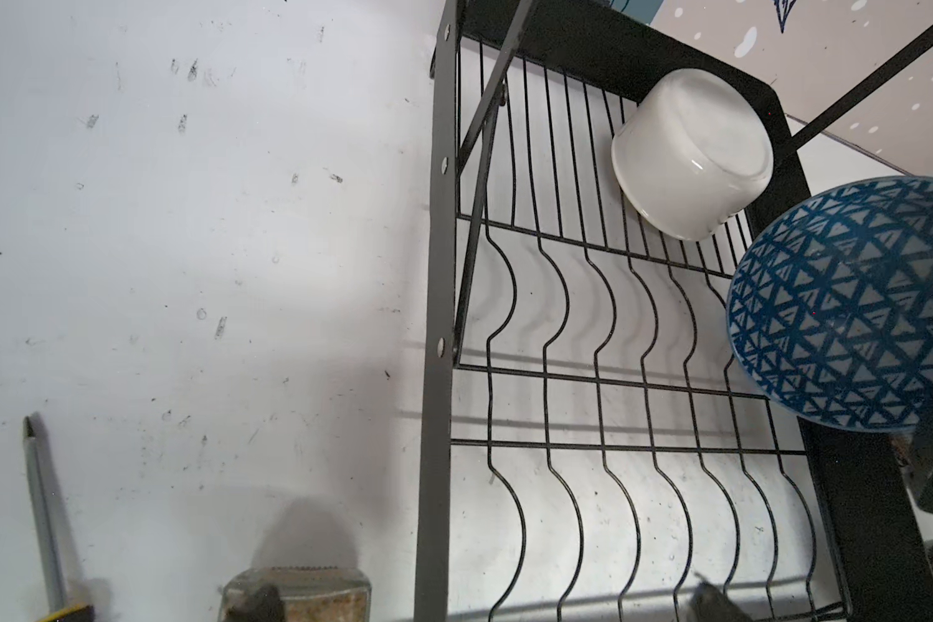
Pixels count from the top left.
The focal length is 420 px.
Q: For the shortest reach from an image edge to the white bowl @ (691,152), should the arm enter from the left or right edge?
A: Right
Q: Sliding the camera sideways to get the blue bowl @ (871,301) out of the shot quickest, which way should it move, left or right?
A: Left
